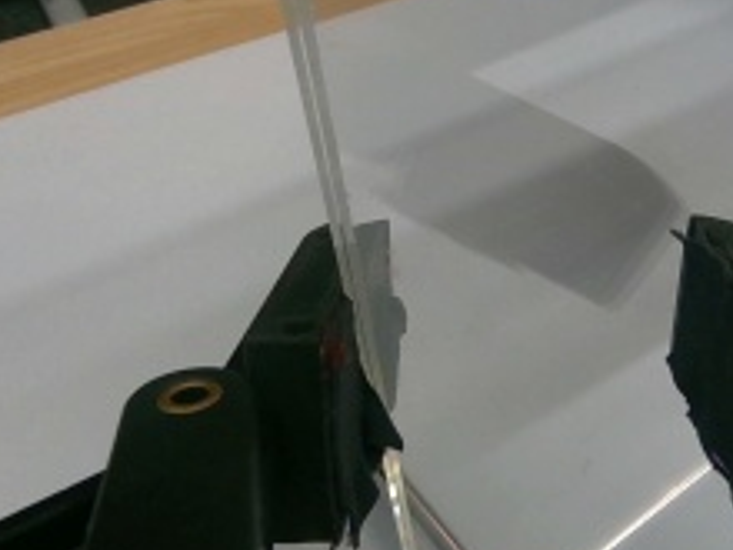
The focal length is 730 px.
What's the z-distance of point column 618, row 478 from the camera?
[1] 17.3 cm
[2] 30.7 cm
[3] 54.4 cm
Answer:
1
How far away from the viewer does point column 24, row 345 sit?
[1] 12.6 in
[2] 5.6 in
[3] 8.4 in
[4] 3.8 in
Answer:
3
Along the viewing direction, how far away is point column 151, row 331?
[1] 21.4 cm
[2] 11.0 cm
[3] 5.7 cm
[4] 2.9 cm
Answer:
1
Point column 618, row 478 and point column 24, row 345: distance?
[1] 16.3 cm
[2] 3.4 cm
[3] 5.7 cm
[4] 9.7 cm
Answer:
1
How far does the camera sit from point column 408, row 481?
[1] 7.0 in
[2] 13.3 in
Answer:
1
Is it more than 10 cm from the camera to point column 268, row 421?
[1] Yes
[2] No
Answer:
2
